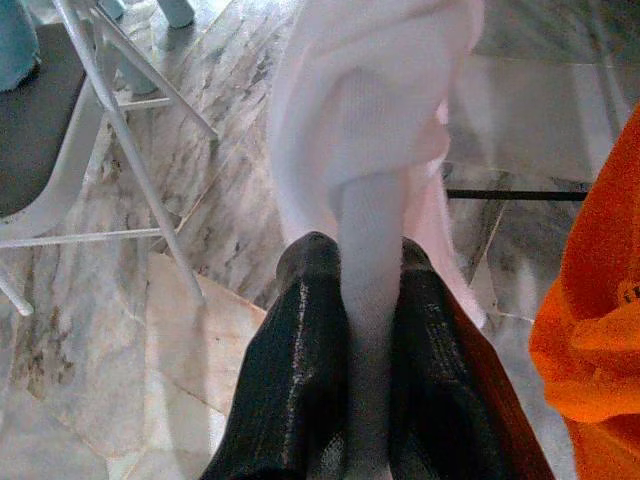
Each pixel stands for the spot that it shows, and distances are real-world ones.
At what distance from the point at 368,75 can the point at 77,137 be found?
1.793 ft

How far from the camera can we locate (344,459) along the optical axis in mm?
62

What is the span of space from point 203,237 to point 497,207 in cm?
59.7

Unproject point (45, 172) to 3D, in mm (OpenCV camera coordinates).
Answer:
(-327, -76, 480)

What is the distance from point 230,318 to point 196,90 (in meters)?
0.578

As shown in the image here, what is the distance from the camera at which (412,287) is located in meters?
0.067

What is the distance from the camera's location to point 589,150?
804mm

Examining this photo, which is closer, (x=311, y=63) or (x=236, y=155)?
(x=311, y=63)

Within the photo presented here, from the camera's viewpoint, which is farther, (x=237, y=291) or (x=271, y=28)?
(x=271, y=28)

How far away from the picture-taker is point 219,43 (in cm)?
104.7

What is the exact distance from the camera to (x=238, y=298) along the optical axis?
2.610 ft

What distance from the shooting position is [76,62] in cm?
55.2

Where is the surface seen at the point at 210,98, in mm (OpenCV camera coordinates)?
(-267, -335, 984)

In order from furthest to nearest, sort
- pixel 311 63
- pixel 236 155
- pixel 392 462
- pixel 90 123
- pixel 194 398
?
pixel 236 155 → pixel 194 398 → pixel 90 123 → pixel 311 63 → pixel 392 462

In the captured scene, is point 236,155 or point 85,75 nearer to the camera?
point 85,75

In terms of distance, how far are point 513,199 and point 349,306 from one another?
0.814 meters

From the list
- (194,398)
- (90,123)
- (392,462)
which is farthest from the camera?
(194,398)

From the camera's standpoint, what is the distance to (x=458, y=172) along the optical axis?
82.4cm

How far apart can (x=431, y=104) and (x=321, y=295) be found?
0.044 m

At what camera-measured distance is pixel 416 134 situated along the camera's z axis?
78mm

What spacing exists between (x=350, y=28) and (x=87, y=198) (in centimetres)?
100.0

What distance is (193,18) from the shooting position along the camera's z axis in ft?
3.586

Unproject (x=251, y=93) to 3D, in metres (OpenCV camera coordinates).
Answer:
(-0.165, -0.342, 0.970)
